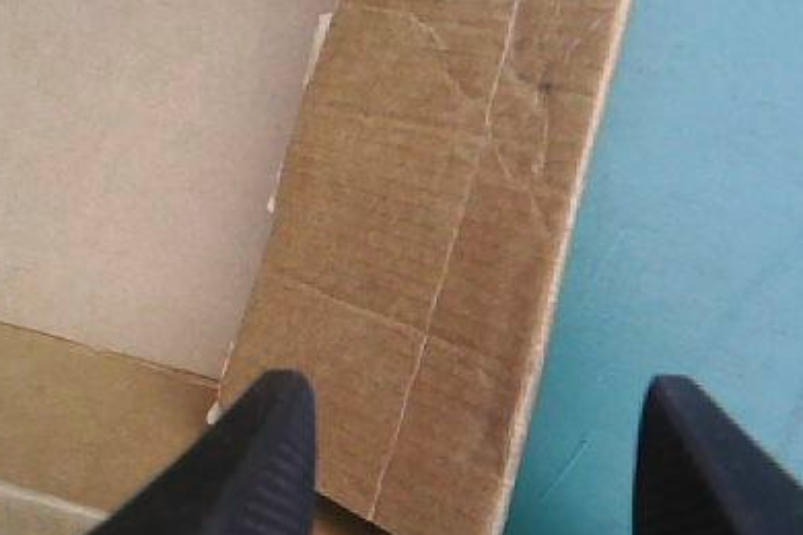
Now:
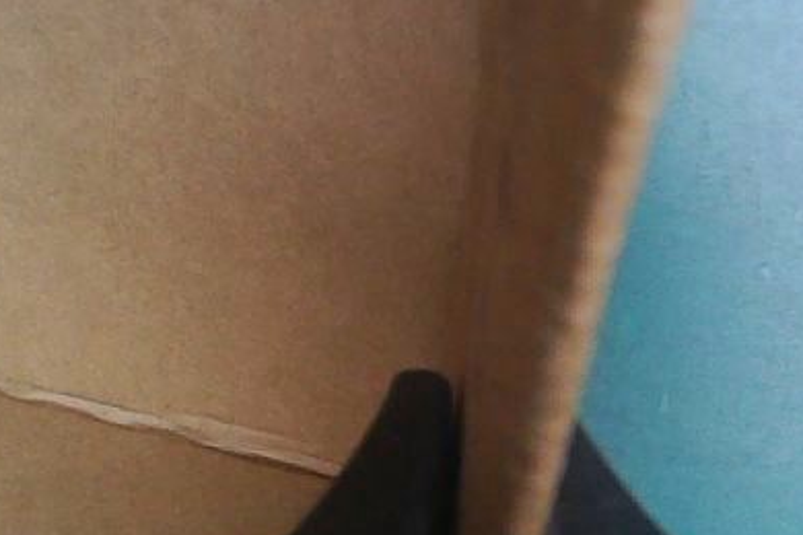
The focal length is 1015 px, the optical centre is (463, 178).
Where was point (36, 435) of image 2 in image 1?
out of view
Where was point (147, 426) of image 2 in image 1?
out of view
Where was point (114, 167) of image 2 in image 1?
out of view
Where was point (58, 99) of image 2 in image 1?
out of view
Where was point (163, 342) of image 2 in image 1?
out of view
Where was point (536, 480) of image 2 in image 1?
on the gripper
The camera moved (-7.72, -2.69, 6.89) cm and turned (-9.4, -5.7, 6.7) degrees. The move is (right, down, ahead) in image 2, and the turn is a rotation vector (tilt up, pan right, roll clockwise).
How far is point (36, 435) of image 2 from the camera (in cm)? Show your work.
Match in image 1: out of view, so can't triangulate
Depth by eye: about 20.9 cm
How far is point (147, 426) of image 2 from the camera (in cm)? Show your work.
Match in image 1: out of view, so can't triangulate
Depth by eye: about 21.0 cm
